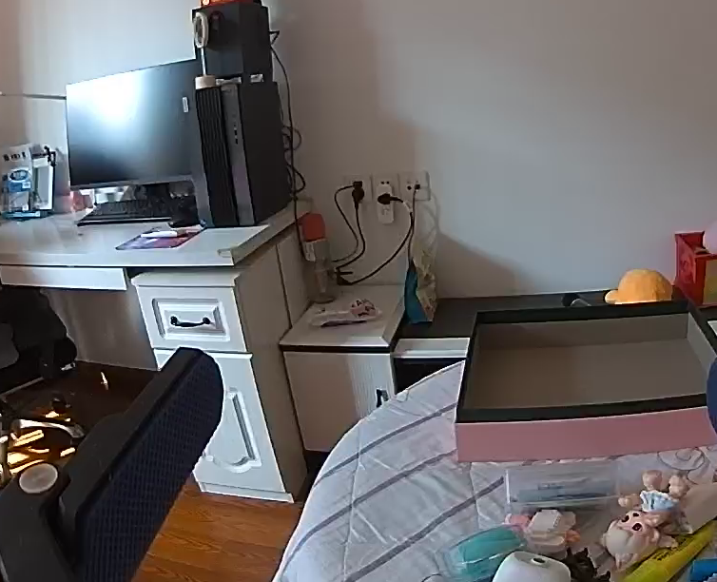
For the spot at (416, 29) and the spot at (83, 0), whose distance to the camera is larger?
the spot at (83, 0)
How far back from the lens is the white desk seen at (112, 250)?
1.45 m
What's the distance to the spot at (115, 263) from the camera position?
1.42 m
